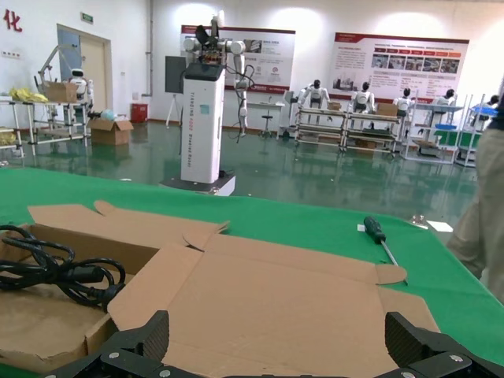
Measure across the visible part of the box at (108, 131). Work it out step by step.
Real span ≈ 61.7 cm
Endpoints: (92, 131), (129, 133)
Span in pixels = √((129 − 92)² + (133 − 131)²) = 37 px
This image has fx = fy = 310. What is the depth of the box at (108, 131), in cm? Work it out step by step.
Distance = focal length × real span ÷ span in pixels = 310 × 61.7 ÷ 37 = 516.9 cm
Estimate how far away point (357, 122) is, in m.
6.059
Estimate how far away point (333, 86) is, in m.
6.437
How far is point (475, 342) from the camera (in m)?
0.386
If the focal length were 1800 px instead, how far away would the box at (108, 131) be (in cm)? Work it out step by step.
Distance = focal length × real span ÷ span in pixels = 1800 × 61.7 ÷ 37 = 3001.6 cm
